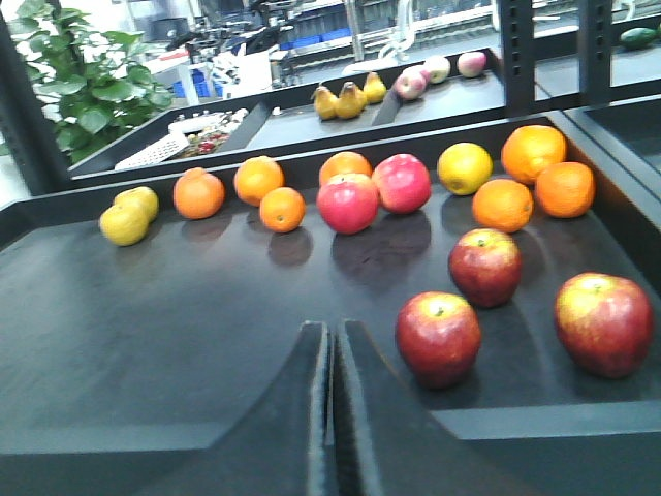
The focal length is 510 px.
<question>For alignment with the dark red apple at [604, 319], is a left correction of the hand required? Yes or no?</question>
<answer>no</answer>
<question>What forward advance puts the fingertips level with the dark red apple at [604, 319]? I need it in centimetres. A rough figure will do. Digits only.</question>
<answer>25</answer>
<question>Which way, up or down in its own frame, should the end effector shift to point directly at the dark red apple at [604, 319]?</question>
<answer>down</answer>
